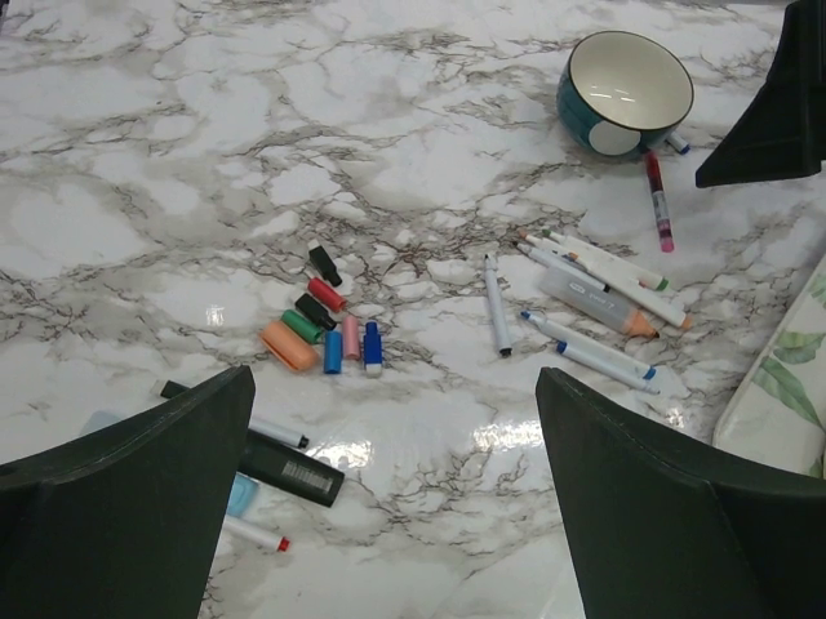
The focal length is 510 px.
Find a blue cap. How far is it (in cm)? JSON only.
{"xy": [333, 348], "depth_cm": 36.7}
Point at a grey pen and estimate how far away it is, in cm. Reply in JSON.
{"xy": [494, 295], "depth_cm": 39.8}
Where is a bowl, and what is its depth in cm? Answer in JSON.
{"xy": [626, 90], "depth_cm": 47.0}
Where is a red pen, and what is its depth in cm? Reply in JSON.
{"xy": [652, 167], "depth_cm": 46.8}
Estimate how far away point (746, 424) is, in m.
0.385
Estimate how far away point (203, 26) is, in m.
0.484
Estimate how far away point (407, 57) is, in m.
0.496
